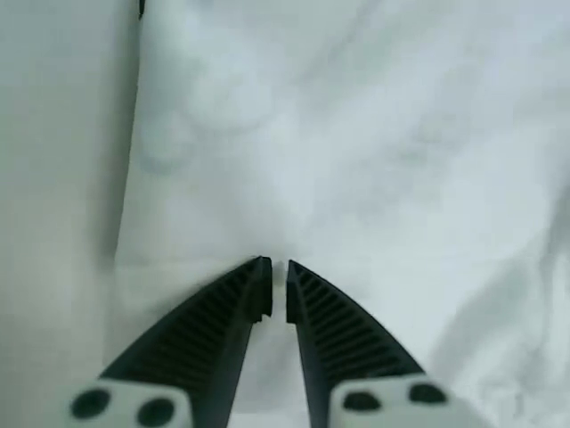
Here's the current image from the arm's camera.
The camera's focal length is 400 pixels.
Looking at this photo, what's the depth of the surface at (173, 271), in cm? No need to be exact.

around 15 cm

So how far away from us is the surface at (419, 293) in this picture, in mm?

around 166 mm

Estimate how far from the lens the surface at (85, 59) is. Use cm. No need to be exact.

around 14 cm

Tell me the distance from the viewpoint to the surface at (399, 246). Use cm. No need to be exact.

around 16 cm

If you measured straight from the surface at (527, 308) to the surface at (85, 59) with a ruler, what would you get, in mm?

around 197 mm

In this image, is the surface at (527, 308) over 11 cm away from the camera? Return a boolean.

true

